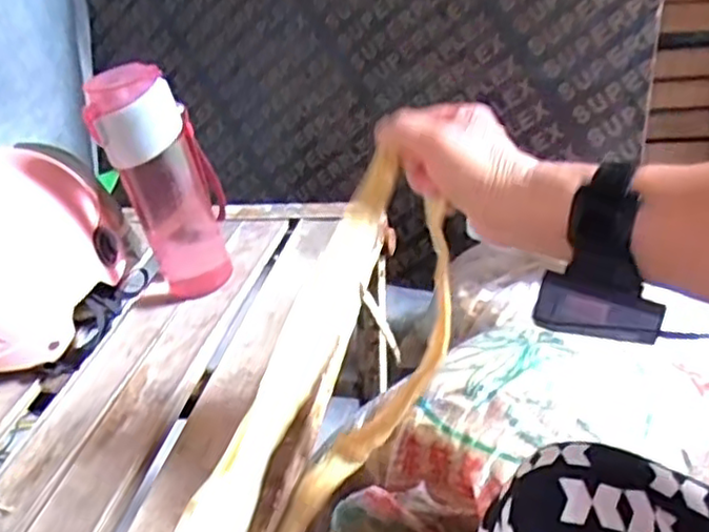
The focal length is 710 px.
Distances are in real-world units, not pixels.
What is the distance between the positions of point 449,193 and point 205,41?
1192 millimetres

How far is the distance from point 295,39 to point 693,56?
0.907 m

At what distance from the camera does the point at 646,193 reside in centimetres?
38.6

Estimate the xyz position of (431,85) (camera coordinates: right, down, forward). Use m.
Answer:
(0.142, -0.331, 1.302)

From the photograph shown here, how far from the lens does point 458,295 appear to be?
3.613 ft

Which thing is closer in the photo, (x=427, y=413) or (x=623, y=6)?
(x=427, y=413)

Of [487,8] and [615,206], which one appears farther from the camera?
[487,8]

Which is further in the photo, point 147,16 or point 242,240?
point 147,16

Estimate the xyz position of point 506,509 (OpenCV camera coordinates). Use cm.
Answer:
(8.9, 14.2, 41.4)

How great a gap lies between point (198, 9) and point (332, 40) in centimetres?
38.0

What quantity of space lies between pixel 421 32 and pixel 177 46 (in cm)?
55.1

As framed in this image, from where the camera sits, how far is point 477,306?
1.085m

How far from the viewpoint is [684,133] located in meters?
1.680

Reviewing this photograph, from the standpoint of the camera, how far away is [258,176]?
5.160 feet

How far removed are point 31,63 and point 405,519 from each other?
1336 mm

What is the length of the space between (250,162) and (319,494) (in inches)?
44.51

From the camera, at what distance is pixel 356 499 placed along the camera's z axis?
672 millimetres

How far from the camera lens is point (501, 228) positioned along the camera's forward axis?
44.5 centimetres

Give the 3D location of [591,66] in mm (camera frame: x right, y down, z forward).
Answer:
(397, -334, 1187)

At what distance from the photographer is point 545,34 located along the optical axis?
3.941 feet

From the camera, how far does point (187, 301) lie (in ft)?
2.315

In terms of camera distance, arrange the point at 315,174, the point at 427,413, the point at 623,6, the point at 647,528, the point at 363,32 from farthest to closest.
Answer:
1. the point at 315,174
2. the point at 363,32
3. the point at 623,6
4. the point at 427,413
5. the point at 647,528

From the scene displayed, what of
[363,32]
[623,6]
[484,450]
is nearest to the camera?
[484,450]
